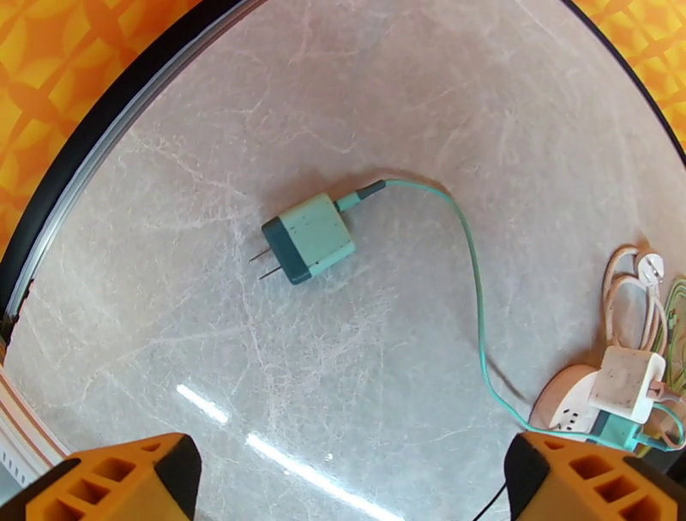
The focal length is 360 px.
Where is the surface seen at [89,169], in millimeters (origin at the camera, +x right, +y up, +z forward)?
(-194, 80, 209)

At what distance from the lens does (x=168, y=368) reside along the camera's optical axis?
0.713 ft

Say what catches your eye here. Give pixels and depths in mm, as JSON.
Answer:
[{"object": "marble table", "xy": [429, 103], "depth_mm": 244}, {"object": "round white socket", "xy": [570, 409], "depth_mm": 233}, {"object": "cream adapter", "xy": [631, 384], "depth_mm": 195}, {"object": "plug", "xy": [308, 237], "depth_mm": 205}]

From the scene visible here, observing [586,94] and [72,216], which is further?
[586,94]

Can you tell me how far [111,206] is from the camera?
0.211 metres

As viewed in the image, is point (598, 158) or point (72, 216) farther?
point (598, 158)

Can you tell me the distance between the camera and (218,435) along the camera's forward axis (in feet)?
0.728

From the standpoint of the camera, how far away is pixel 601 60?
0.279m

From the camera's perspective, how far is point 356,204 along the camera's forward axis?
0.770 ft

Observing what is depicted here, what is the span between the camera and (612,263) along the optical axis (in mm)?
271

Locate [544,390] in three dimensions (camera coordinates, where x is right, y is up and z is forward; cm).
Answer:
(16.8, -9.7, 25.7)

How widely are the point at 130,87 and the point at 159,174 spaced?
0.306ft

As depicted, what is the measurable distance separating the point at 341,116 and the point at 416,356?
0.572 feet

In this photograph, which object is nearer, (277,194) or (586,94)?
(277,194)

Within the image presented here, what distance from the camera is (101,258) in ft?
0.688

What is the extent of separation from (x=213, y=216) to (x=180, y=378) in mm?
111

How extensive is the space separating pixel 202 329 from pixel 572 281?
11.52 inches

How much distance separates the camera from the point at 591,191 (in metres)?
0.268
